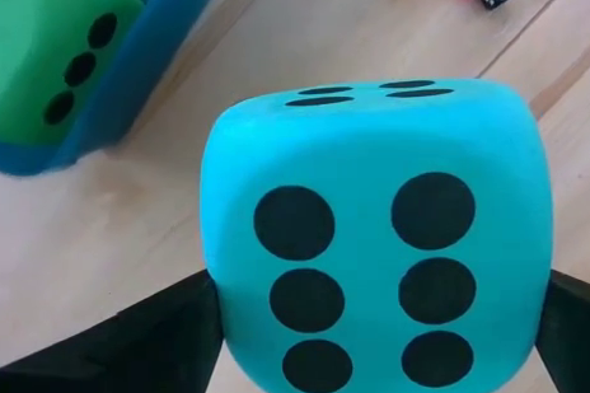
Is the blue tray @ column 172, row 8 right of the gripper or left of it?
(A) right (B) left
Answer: (B)
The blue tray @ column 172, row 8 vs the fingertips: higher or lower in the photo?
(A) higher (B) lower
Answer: (A)
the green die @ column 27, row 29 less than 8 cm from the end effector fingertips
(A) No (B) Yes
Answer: (A)
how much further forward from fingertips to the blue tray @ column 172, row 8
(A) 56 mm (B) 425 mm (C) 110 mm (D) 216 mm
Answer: (C)
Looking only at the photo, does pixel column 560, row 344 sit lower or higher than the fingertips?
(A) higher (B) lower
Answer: (B)
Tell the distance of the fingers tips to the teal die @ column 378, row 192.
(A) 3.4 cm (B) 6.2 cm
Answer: (A)
